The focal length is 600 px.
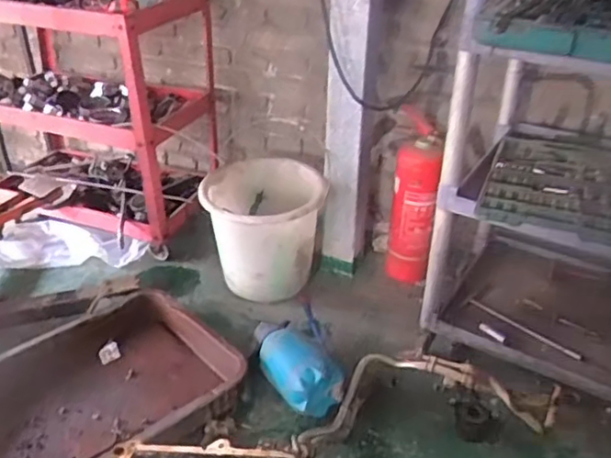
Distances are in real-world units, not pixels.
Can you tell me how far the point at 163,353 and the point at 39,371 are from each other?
0.933 ft

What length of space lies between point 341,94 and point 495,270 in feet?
1.977

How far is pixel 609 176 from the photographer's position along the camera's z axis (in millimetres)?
1264

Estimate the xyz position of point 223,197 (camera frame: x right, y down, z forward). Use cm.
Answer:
(-23.7, -9.0, 171.5)

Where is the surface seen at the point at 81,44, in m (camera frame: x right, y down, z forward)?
(-0.684, -0.564, 1.783)

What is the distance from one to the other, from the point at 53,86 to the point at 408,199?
108.2 cm

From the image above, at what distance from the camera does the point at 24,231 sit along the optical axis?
6.180ft

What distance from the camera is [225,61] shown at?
69.13 inches

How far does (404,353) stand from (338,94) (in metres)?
0.631

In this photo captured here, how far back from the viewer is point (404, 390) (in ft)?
4.369

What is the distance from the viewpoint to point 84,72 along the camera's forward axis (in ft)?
6.145

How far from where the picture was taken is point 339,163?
5.351ft

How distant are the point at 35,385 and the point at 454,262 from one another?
3.933ft

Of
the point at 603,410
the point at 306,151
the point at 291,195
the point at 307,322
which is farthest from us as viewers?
the point at 306,151

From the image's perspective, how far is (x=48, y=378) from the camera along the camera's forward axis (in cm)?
131.8

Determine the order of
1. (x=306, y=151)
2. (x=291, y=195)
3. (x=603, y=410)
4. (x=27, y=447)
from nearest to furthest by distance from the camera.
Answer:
1. (x=27, y=447)
2. (x=603, y=410)
3. (x=291, y=195)
4. (x=306, y=151)

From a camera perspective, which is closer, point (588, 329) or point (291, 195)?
point (588, 329)

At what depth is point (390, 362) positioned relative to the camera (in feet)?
4.486

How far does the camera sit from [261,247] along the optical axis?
1527 mm

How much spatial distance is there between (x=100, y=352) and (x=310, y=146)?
88.3cm

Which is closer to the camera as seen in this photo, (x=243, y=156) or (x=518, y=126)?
(x=518, y=126)

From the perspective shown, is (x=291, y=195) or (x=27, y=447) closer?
(x=27, y=447)

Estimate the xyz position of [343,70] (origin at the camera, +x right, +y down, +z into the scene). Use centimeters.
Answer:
(8.9, -38.2, 144.2)
